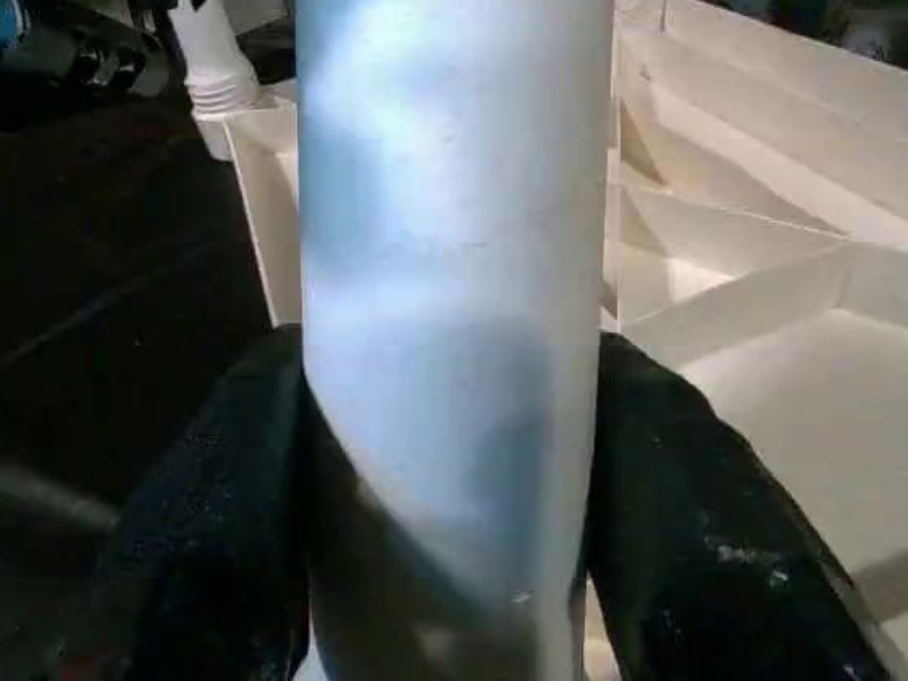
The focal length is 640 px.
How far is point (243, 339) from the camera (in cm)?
38.3
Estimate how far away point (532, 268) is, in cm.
7.2
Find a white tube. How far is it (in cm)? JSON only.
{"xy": [453, 23], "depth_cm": 6.7}
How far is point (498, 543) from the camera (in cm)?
7.6
